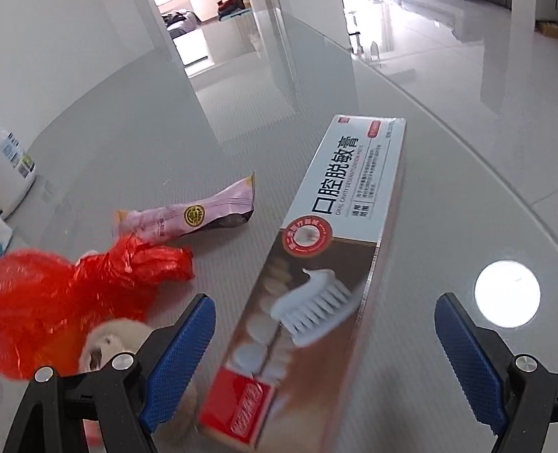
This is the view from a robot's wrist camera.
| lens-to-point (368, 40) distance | 221.3 cm |
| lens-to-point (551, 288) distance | 12.3 cm |
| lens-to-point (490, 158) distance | 111.3 cm |
